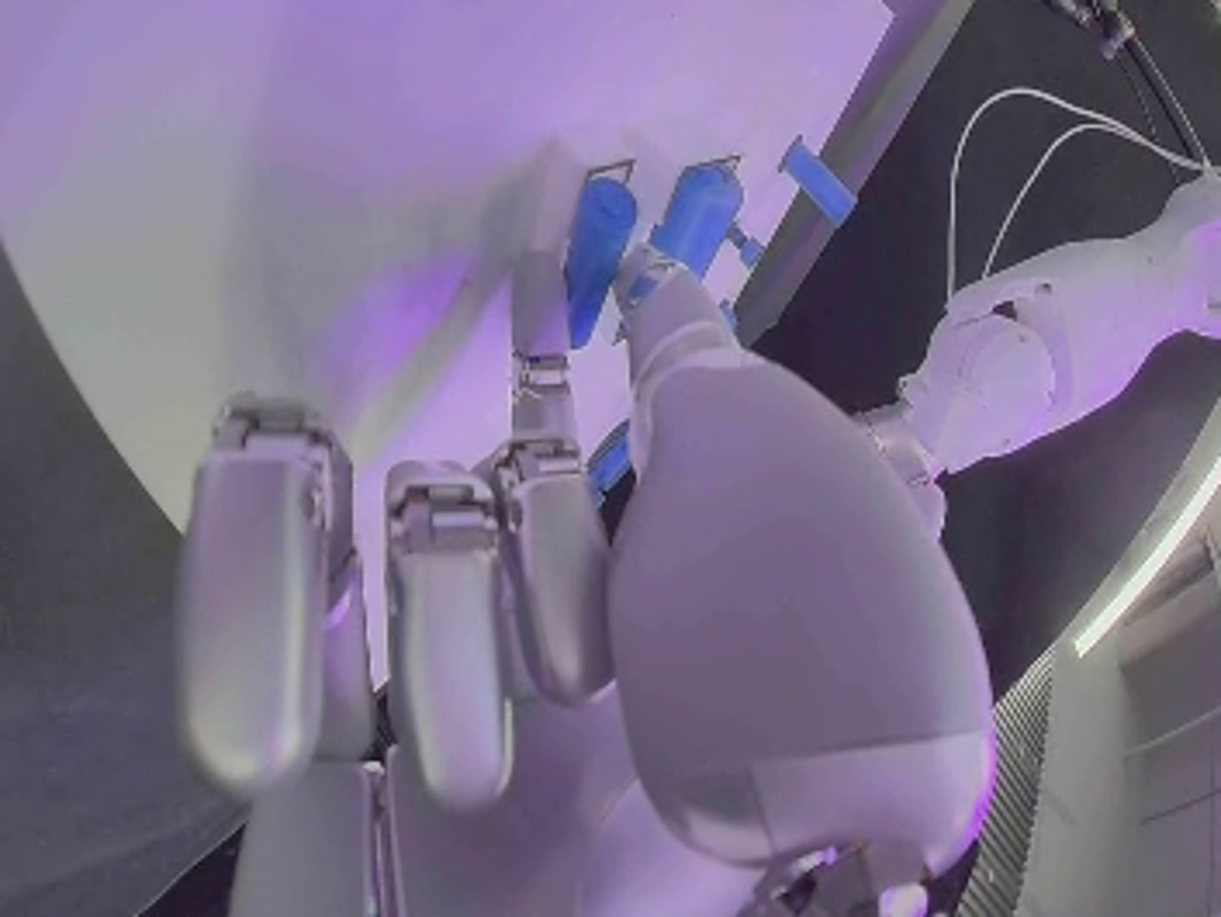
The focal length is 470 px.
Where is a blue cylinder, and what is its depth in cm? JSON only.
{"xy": [703, 205], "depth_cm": 13.9}
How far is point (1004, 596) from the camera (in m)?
0.857
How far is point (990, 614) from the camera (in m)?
0.886
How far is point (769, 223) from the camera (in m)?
0.321
